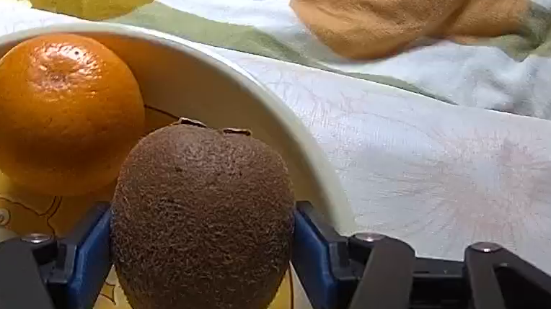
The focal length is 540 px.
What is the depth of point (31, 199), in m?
0.202
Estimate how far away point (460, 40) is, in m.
0.465
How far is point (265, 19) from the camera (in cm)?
47.1
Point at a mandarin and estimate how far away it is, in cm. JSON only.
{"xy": [63, 112], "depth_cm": 17.2}
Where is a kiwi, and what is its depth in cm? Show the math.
Location: (203, 200)
Opposite edges: (112, 229), (290, 240)
Apparent size = sqrt((290 - 112)^2 + (240 - 229)^2) = 178 px
Physical size ≈ 4.2 cm
Distance = focal length * physical size / apparent size = 540 * 4.2 / 178 = 12.7 cm
